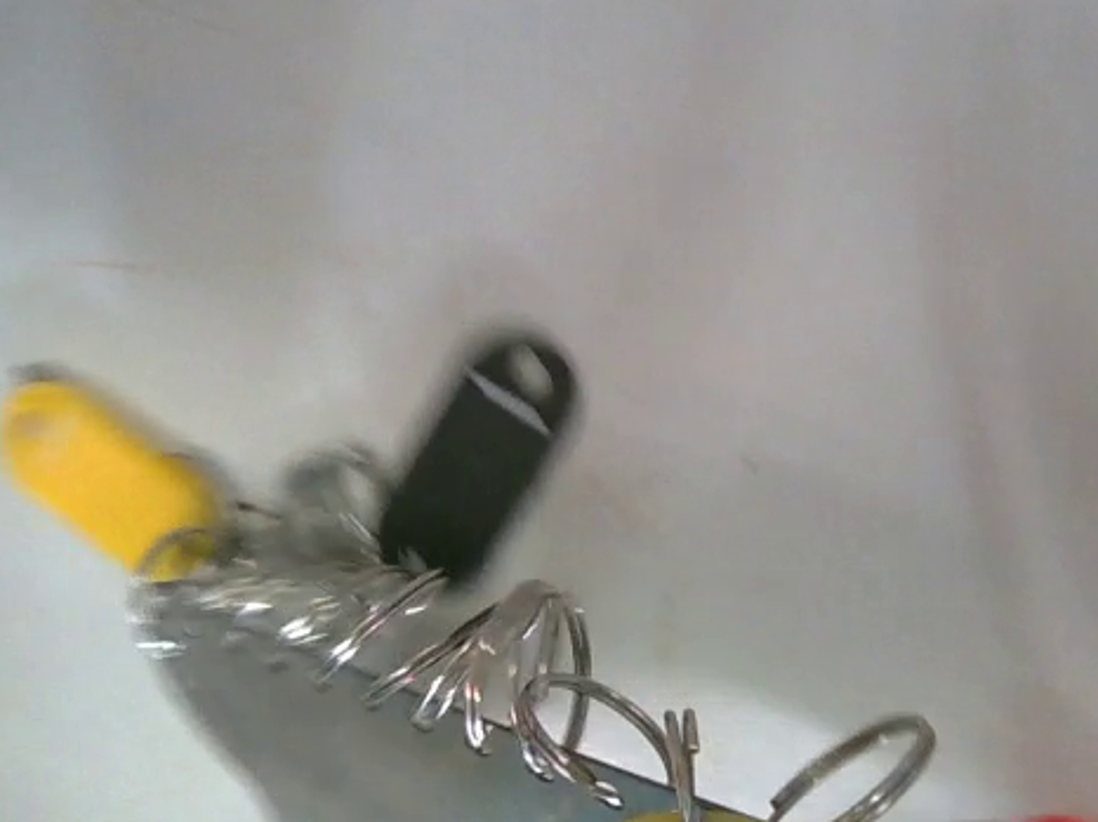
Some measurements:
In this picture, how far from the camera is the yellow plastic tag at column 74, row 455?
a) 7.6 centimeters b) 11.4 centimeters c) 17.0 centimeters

c)

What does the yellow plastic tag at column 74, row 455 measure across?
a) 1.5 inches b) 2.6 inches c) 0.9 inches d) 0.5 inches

c)

